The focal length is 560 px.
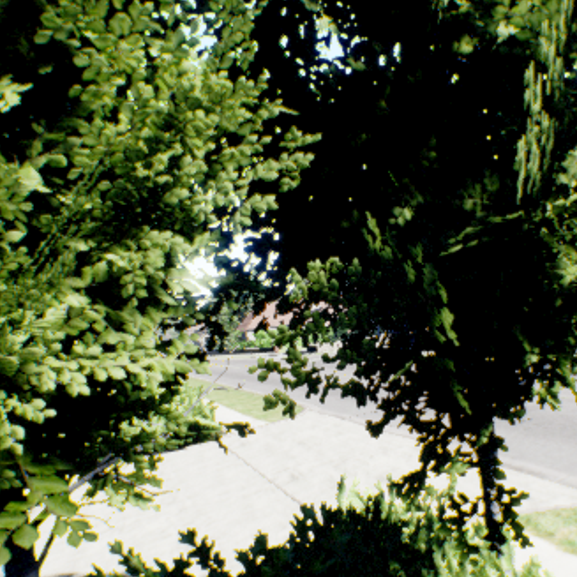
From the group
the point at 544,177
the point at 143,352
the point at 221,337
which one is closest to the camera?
the point at 143,352

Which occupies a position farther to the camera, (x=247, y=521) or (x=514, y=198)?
(x=247, y=521)

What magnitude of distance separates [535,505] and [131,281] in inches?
251

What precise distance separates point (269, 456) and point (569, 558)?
26.3ft

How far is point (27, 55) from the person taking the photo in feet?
8.37

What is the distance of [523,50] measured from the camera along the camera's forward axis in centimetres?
281

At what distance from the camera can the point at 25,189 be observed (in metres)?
2.38

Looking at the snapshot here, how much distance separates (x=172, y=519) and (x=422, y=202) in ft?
24.9

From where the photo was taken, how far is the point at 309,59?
11.7 feet

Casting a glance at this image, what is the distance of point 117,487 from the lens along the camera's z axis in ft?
10.1

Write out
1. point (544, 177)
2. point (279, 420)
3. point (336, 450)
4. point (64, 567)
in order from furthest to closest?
point (279, 420)
point (336, 450)
point (64, 567)
point (544, 177)

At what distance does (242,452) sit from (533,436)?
6655mm

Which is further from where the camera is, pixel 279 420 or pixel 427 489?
pixel 279 420

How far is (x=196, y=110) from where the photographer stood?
2.50 meters

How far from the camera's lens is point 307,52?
11.7 feet

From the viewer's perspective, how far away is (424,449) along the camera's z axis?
3.10m

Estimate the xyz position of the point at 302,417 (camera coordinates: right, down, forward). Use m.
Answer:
(0.50, 3.99, 16.93)

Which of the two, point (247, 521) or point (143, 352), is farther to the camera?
point (247, 521)

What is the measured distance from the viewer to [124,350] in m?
2.41

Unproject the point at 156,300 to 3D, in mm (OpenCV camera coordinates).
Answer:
(-585, 71, 2634)

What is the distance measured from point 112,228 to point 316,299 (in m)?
2.68

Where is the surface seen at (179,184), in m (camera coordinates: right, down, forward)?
(-0.48, -0.46, 2.67)

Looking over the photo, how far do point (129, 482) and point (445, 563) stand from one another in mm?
2317
